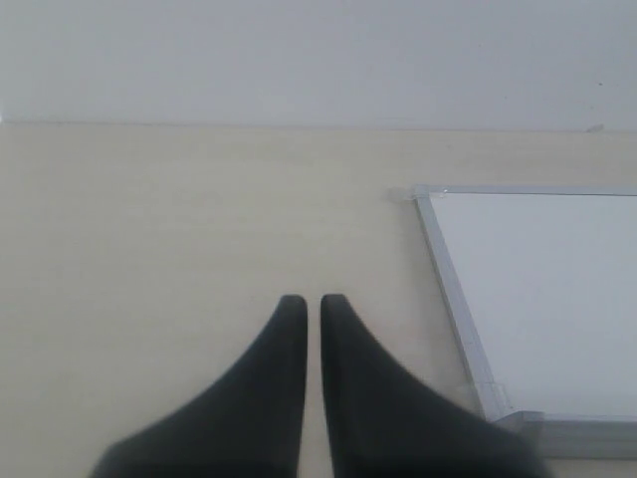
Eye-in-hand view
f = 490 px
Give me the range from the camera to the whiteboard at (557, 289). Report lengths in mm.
About 392 mm.
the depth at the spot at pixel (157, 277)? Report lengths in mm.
About 407 mm.
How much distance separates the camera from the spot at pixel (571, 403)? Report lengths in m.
About 0.304 m.
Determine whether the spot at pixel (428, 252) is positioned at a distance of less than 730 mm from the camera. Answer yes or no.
Yes.
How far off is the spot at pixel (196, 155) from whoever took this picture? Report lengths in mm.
About 591 mm.
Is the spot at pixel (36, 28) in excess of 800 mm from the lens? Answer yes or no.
No.
